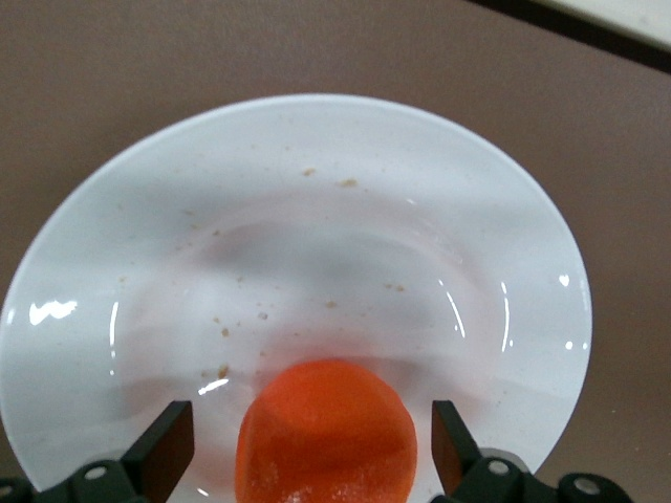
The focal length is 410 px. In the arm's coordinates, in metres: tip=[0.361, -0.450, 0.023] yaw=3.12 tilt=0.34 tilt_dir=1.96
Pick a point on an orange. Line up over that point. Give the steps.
Orange: pixel (326, 433)
Where the gripper would land: (313, 409)
Gap right in the image ≈ 0.003 m
Gap up in the image ≈ 0.010 m (as if seen from straight overhead; perspective puts the point's pixel below the landing spot)
Image right, in the arm's axes = (cos(yaw), sin(yaw)) = (cos(3.12), sin(3.12)) = (-1.000, 0.022)
Image up, in the arm's axes = (-sin(yaw), cos(yaw)) = (-0.022, -1.000)
Move = gap right · image right + gap up · image up = 0.003 · (-1.000, 0.022) + 0.010 · (-0.022, -1.000) = (-0.003, -0.010) m
Goal = tip + move = (0.361, -0.450) + (-0.003, -0.010) = (0.358, -0.460) m
Length of the move = √((-0.003)² + (-0.010)²) = 0.010 m
Already lined up (within 0.02 m)? 0.010 < 0.02, so yes
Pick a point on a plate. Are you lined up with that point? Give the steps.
Plate: pixel (94, 263)
Where the gripper would land: (313, 409)
Gap right in the image ≈ -0.071 m
Gap up in the image ≈ 0.066 m
Image right, in the arm's axes = (cos(yaw), sin(yaw)) = (cos(3.12), sin(3.12)) = (-1.000, 0.022)
Image up, in the arm's axes = (-sin(yaw), cos(yaw)) = (-0.022, -1.000)
Move = gap right · image right + gap up · image up = -0.071 · (-1.000, 0.022) + 0.066 · (-0.022, -1.000) = (0.070, -0.068) m
Goal = tip + move = (0.361, -0.450) + (0.070, -0.068) = (0.431, -0.518) m
Length of the move = √(0.070² + (-0.068)²) = 0.098 m
Lined up (within 0.02 m)? 0.098 ≥ 0.02, so no
